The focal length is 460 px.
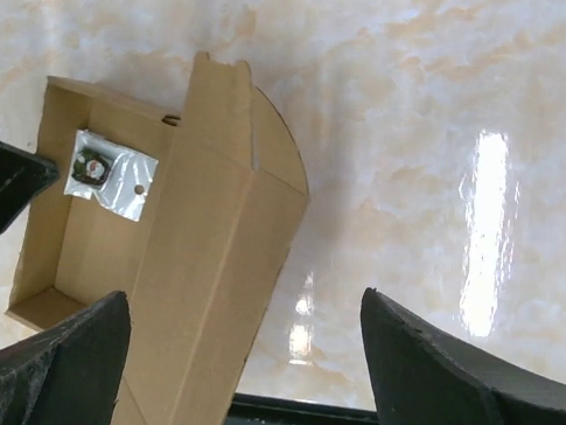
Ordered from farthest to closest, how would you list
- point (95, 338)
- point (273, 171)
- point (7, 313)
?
point (7, 313) > point (273, 171) > point (95, 338)

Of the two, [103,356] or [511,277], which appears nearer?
[103,356]

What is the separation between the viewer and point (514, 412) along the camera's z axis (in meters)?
0.064

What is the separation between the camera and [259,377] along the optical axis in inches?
13.92

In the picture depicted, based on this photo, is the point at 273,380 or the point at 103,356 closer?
the point at 103,356

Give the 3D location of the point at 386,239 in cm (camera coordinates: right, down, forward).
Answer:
(7.1, 1.9, 31.9)

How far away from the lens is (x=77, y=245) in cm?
36.7

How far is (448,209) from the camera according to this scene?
1.010 feet

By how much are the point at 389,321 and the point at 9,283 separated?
383mm

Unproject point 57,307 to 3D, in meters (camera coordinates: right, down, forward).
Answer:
(-0.182, 0.077, 0.356)

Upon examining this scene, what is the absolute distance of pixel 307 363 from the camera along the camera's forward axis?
0.344m

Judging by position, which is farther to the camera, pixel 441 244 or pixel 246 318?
pixel 441 244

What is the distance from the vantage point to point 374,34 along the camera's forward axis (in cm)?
30.1

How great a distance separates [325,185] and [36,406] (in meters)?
0.260

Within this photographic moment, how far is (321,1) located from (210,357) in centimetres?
23.2

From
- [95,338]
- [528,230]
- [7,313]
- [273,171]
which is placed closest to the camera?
[95,338]

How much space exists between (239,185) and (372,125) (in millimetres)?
132

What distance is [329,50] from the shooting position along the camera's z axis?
30.8 centimetres

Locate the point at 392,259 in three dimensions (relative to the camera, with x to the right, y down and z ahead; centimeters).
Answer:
(7.6, 3.3, 32.0)

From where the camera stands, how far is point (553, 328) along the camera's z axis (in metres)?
0.305

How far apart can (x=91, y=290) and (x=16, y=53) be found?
0.649 feet

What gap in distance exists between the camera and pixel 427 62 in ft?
0.977

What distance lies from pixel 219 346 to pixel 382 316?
0.385 ft
